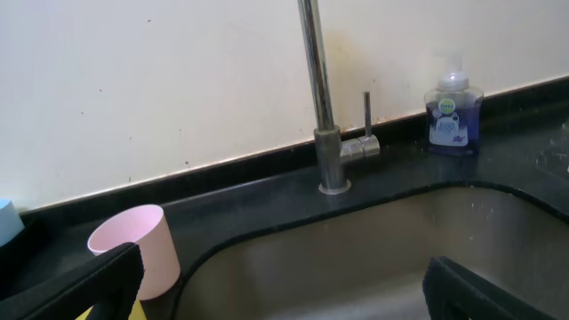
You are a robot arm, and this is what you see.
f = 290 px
Interpolating halfway from the tap located at (322, 106) toward the pink cup located at (158, 258), is the new point to the left or right of where you started?
Left
If this image were displayed mirrored, would the pink cup located at (158, 258) show up on the right or left half?
Right
Would an arrow drawn from the gripper pointing toward the tap located at (322, 106) aim to the left or right?
Right
